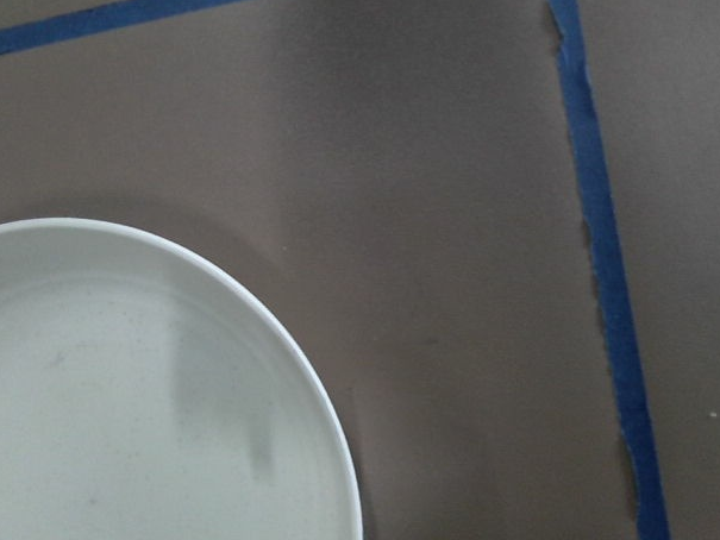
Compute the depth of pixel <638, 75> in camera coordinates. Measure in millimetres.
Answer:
Roughly 186 mm.
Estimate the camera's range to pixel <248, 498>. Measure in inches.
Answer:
7.6 in, roughly.
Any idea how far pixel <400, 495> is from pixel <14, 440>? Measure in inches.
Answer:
It comes to 5.7 in.
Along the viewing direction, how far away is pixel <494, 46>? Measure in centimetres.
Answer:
The depth is 19.1 cm.
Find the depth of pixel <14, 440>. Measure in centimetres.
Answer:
It's 20.4 cm away.
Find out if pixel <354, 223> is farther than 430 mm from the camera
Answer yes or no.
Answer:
no
